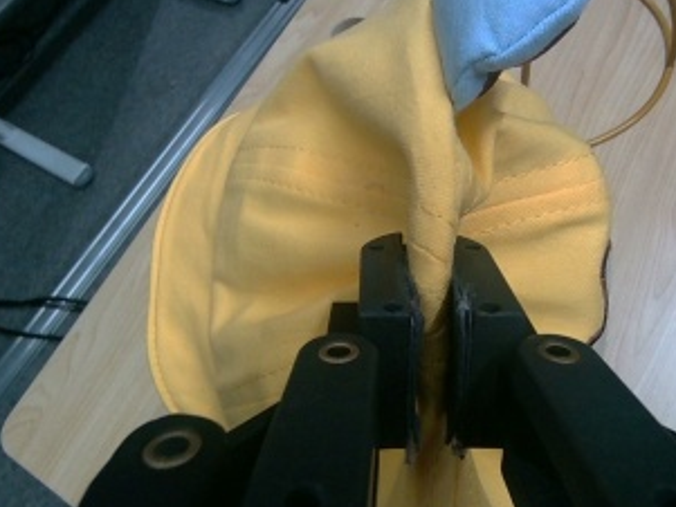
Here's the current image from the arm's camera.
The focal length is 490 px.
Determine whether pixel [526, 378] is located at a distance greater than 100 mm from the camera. no
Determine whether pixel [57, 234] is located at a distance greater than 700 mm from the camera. yes
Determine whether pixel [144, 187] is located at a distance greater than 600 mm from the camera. yes
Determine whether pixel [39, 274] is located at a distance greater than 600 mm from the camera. yes
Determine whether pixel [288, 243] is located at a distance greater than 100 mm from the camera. yes
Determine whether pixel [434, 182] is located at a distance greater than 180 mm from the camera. no
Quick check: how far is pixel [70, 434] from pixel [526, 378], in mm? 491 mm
